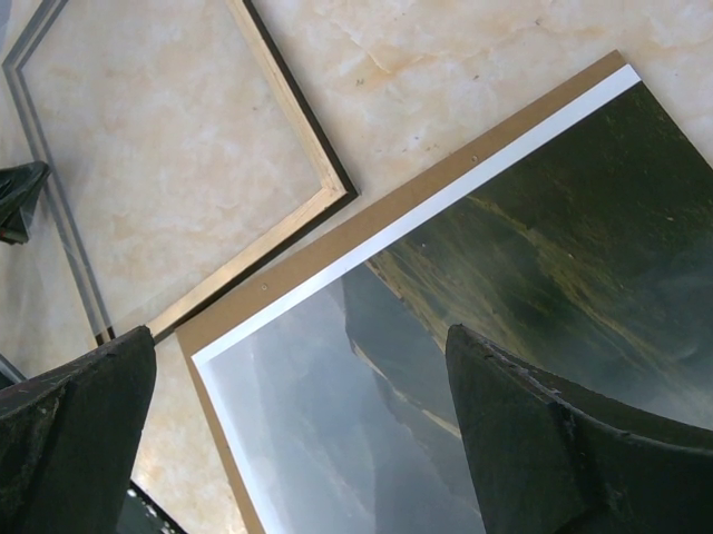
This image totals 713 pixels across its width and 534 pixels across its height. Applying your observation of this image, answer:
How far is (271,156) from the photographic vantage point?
0.404 meters

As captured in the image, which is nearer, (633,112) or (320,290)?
(633,112)

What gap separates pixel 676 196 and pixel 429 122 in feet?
0.505

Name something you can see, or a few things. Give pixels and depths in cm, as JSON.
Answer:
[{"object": "plain brown backing board", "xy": [397, 203], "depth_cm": 35.2}]

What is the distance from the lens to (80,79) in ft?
1.719

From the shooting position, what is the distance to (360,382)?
363 mm

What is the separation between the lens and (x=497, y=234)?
321mm

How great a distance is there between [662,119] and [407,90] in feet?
0.516

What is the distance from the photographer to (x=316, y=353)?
38.0 centimetres

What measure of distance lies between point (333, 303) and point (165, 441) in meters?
0.242

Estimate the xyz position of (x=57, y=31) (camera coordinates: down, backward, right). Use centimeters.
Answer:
(-28.3, -54.4, -35.9)

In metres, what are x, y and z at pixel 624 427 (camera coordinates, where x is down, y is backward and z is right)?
(0.025, -0.078, 0.042)

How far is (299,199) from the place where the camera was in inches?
15.46

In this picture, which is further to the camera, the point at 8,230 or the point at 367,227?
the point at 8,230

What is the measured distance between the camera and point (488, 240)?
32.3cm

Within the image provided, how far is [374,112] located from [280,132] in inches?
3.40

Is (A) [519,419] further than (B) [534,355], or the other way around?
(B) [534,355]

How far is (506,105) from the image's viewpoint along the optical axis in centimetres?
32.2
